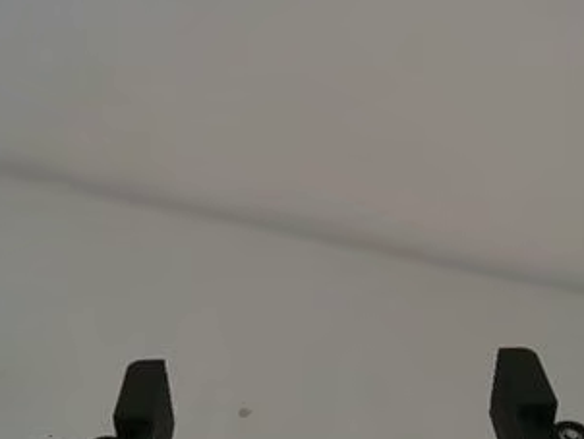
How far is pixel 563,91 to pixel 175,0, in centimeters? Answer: about 21.9 cm
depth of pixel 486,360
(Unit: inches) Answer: about 15.3 in
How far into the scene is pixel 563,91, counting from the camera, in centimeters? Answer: about 40.1 cm
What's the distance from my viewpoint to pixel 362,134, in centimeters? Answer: about 44.7 cm
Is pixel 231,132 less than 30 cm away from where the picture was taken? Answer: no
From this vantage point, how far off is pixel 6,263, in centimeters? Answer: about 43.4 cm
